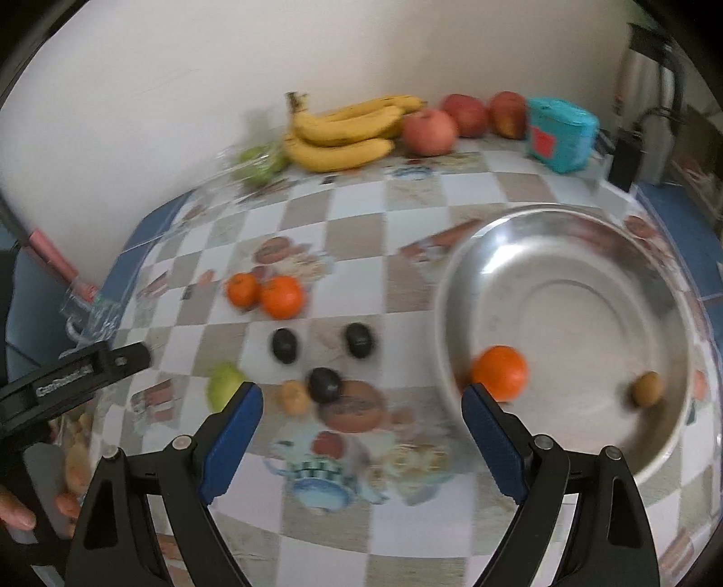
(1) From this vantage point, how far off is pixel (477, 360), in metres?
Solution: 0.164
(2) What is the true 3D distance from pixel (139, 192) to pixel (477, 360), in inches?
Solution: 34.2
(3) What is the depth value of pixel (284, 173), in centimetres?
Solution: 41.6
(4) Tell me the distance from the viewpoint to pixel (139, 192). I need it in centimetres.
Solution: 54.2
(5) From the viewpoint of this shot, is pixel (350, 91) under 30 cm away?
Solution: no
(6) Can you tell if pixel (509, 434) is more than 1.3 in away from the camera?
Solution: yes
